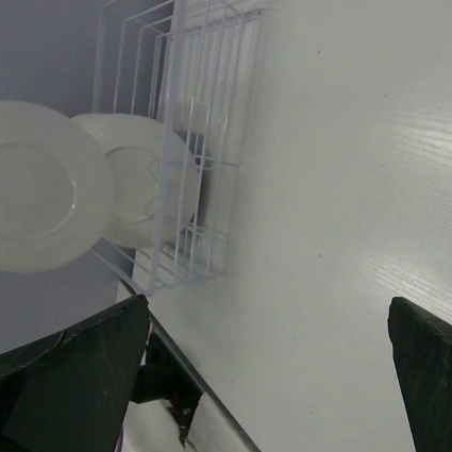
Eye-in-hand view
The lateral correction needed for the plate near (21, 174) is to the left.
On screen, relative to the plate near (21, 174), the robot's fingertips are lower.
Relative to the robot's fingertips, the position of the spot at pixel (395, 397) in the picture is lower.
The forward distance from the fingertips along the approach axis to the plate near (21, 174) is 285 mm.
